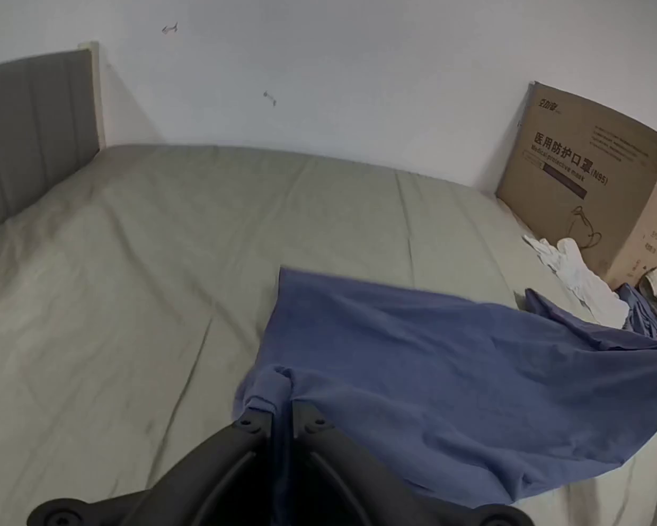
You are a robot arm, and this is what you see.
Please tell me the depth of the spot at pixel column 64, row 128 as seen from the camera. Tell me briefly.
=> Roughly 561mm.
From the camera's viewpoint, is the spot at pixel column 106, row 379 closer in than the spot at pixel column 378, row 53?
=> yes
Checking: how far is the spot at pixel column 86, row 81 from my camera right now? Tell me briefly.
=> It's roughly 612mm from the lens.
